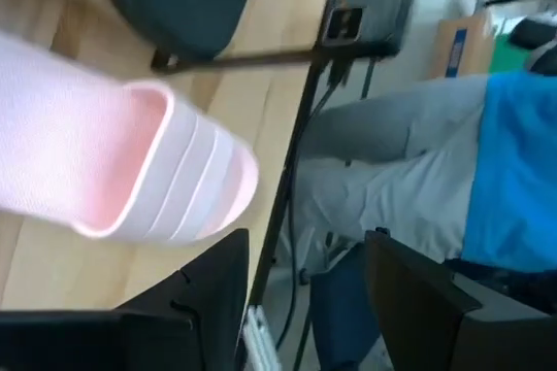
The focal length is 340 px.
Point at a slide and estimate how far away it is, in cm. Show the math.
Pixel: (104, 155)
Opposite edges: (60, 222), (110, 78)
Span in the image = √((110 - 60)² + (222 - 78)²) = 152 px
Actual span ≈ 9.0 cm
Depth = focal length × actual span / span in the image = 340 × 9.0 / 152 = 20.1 cm
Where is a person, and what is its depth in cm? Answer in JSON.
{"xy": [527, 155], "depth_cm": 55.7}
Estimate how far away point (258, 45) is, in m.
0.32
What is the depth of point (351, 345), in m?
1.24
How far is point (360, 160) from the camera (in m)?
0.87
